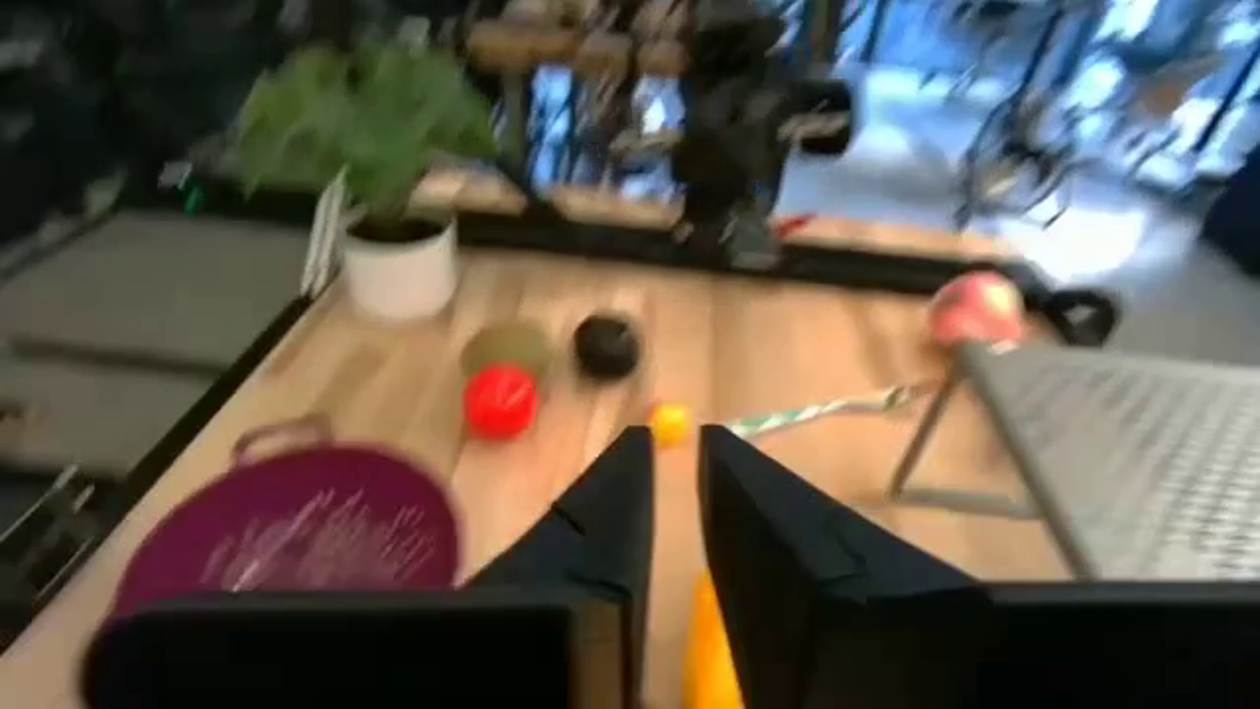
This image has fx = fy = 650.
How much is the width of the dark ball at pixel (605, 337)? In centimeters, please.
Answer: about 5.4 cm
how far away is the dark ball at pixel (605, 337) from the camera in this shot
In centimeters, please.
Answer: about 51.4 cm
